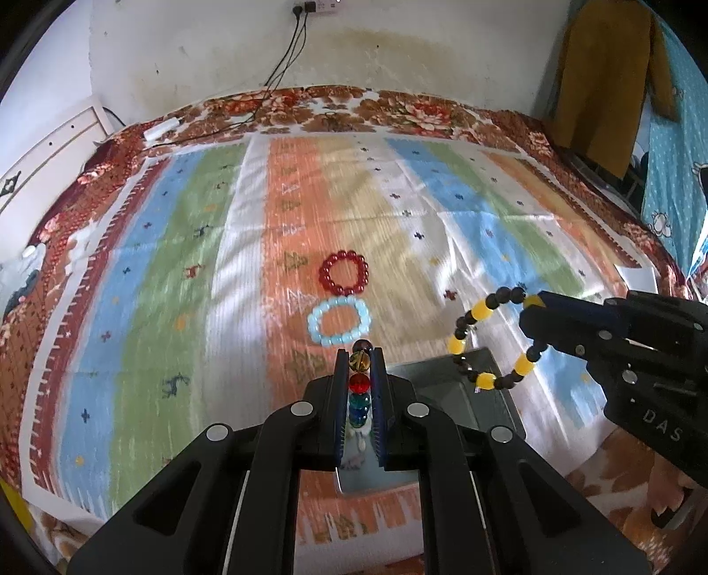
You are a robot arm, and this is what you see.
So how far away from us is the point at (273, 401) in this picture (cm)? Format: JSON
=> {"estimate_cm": 22.7}
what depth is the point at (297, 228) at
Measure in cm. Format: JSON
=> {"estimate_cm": 39.4}
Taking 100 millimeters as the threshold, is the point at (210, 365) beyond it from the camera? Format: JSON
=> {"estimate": true}
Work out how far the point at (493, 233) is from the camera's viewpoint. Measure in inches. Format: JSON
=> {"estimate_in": 17.2}
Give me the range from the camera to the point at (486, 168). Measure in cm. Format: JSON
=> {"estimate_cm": 65.7}
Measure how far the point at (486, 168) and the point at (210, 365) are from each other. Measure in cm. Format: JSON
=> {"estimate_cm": 78.7}
